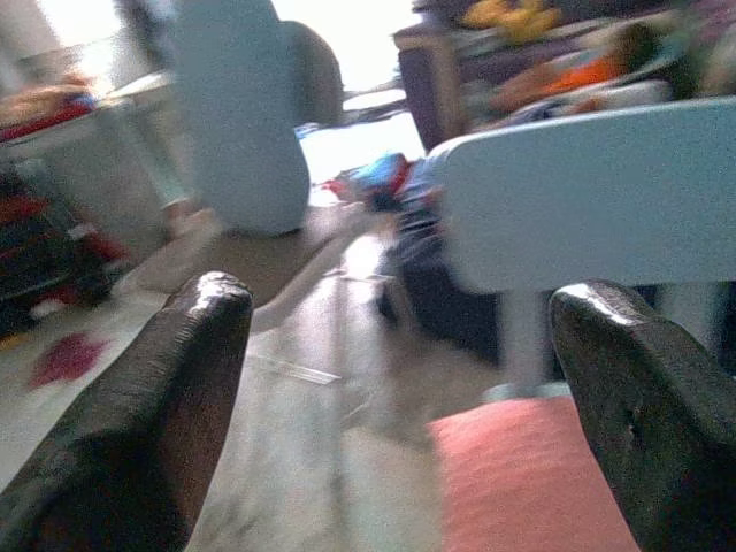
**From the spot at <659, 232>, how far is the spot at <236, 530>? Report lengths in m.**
0.842m.

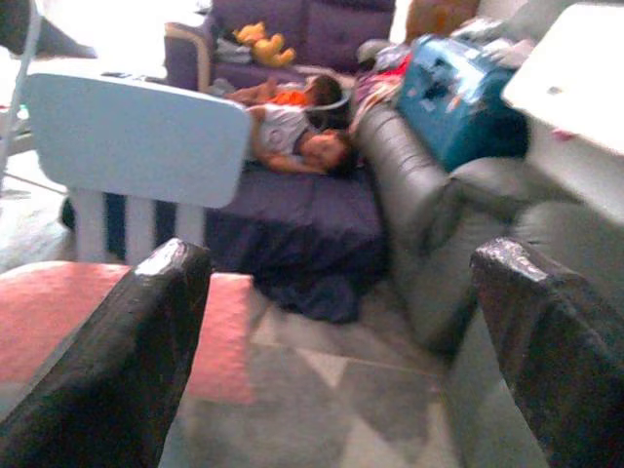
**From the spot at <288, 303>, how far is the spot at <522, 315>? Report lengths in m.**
1.072m.

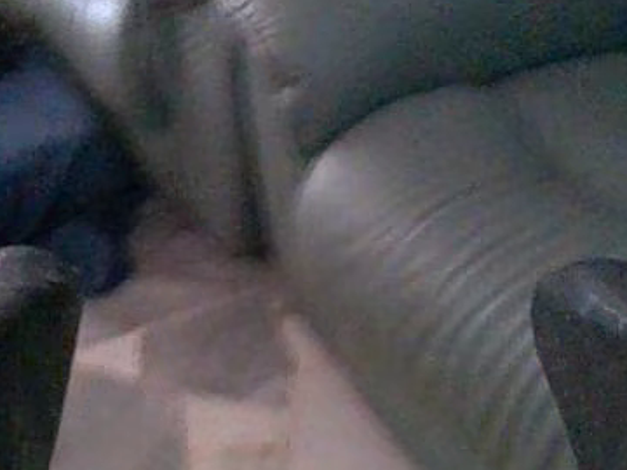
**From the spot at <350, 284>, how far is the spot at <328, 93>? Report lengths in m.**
0.186m.

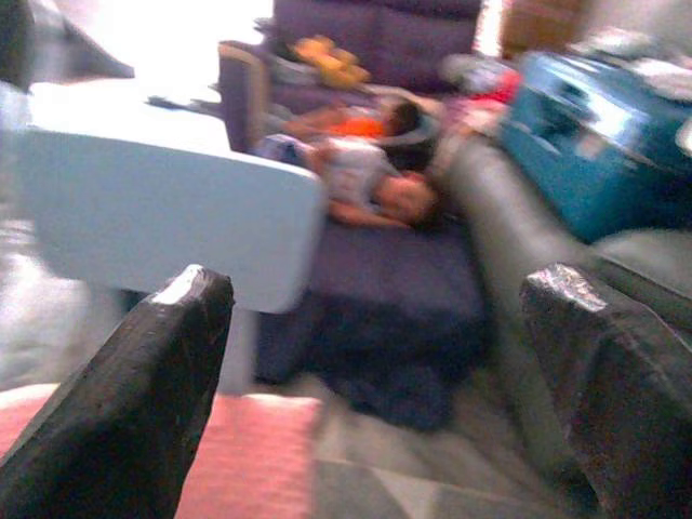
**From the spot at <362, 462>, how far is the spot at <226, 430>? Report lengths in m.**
0.452m.

